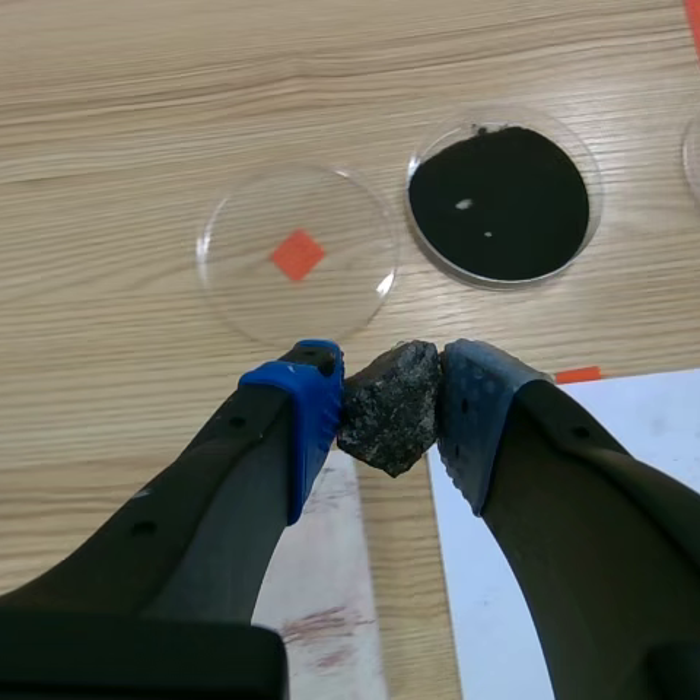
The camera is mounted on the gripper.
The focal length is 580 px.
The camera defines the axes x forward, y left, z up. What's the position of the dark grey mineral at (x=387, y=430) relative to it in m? (0.130, -0.014, -0.016)
